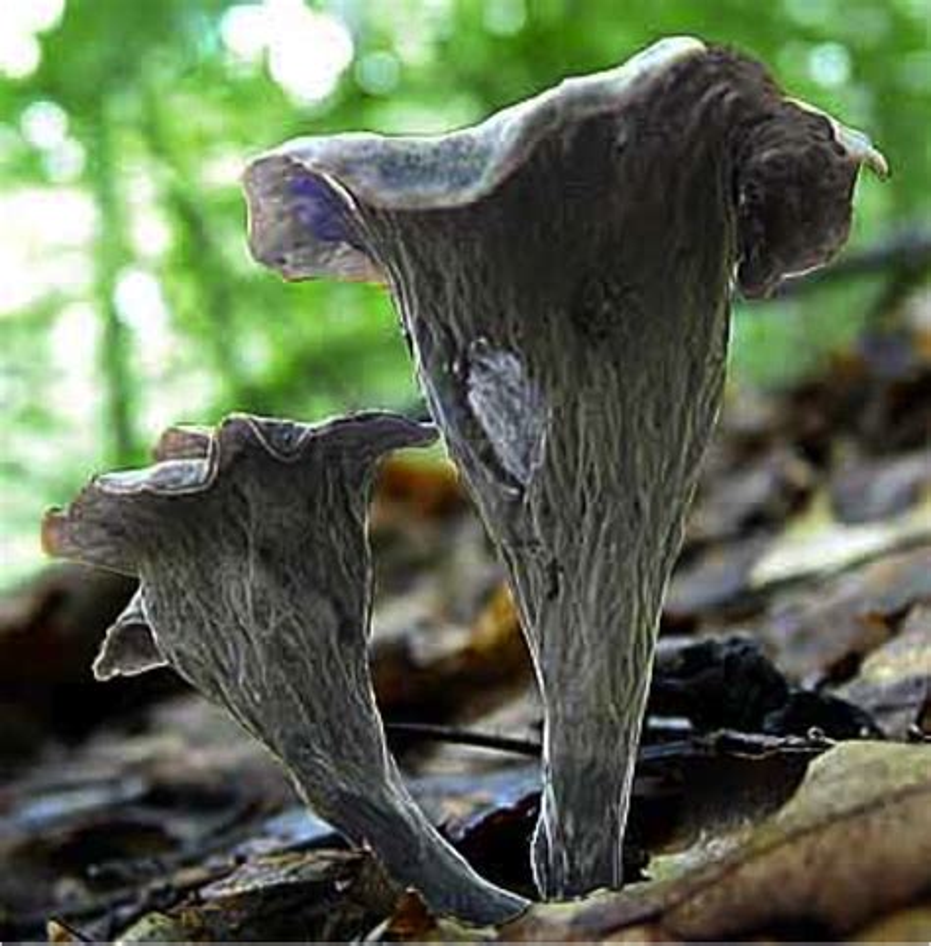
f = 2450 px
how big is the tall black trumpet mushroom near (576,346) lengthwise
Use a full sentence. Judging from the image, the tall black trumpet mushroom near (576,346) is about 78 mm long.
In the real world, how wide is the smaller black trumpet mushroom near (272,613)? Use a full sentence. The breadth of the smaller black trumpet mushroom near (272,613) is about 42 mm.
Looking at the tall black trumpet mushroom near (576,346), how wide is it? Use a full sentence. In reality, the tall black trumpet mushroom near (576,346) is 54 mm wide.
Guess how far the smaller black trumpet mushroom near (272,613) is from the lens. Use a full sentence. Along the camera's viewing axis, the smaller black trumpet mushroom near (272,613) is 251 mm out.
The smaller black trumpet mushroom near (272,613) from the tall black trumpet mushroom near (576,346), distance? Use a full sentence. The segment joining the smaller black trumpet mushroom near (272,613) and the tall black trumpet mushroom near (576,346) has a length of 45 mm.
